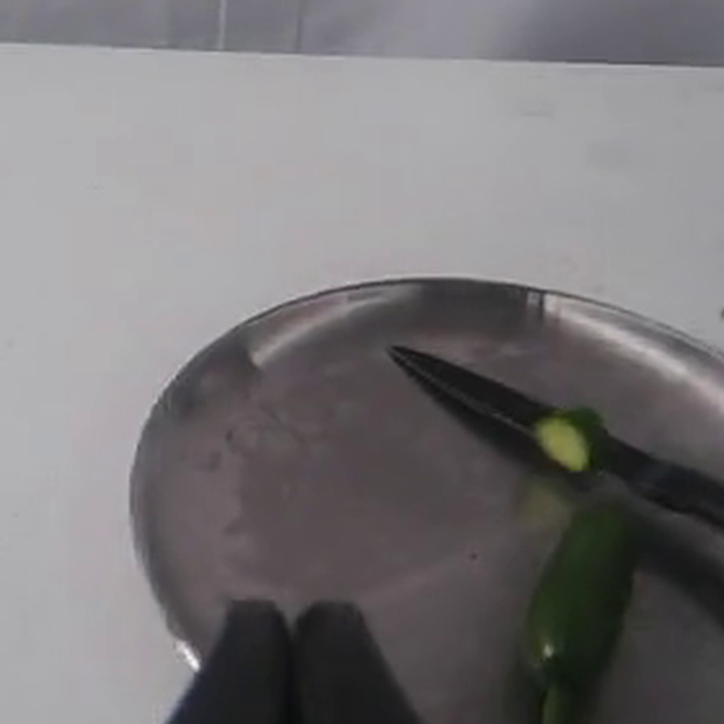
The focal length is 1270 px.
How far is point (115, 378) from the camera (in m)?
0.460
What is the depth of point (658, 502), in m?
0.428
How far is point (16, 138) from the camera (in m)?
0.611
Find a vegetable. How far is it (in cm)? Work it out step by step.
Location: (583, 593)
Endpoints: (522, 652), (601, 678)
Apparent span = √((601 − 522)² + (678 − 652)²) = 83 px
Real span ≈ 2.3 cm
Distance = focal length × real span ÷ apparent span = 1270 × 2.3 ÷ 83 = 35.2 cm
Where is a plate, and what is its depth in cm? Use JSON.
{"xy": [303, 477], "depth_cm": 42.5}
